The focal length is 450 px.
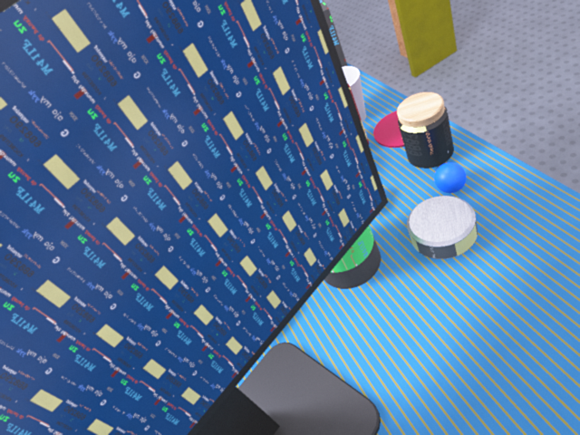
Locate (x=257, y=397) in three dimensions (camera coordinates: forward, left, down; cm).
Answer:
(54.2, 3.8, 21.5)

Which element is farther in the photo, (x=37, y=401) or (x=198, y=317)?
(x=198, y=317)

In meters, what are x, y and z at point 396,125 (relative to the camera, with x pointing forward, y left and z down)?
(0.789, -0.185, -0.160)

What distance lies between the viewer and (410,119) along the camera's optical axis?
638mm

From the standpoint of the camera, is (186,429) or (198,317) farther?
(186,429)

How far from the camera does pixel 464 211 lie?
57.5 centimetres

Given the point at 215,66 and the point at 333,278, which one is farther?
the point at 333,278

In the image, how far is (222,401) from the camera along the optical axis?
1.356 feet

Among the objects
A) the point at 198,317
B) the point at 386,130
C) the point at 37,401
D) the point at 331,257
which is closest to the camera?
the point at 37,401

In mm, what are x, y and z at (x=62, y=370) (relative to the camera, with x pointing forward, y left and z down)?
(296, 148, 99)

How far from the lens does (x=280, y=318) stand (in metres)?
0.433

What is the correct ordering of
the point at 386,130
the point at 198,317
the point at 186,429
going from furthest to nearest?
the point at 386,130
the point at 186,429
the point at 198,317

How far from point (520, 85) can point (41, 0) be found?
201.0 cm

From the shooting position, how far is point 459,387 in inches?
18.62

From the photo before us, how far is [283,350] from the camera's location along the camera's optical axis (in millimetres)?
571

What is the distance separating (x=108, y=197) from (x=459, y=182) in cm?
48.5

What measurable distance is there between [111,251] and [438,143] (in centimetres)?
50.7

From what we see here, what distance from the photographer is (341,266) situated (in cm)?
57.2

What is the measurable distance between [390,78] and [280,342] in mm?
1950

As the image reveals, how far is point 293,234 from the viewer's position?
0.408 metres

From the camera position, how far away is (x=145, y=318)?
1.074ft

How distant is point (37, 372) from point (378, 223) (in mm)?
483

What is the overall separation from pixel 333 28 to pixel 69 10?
0.719 metres
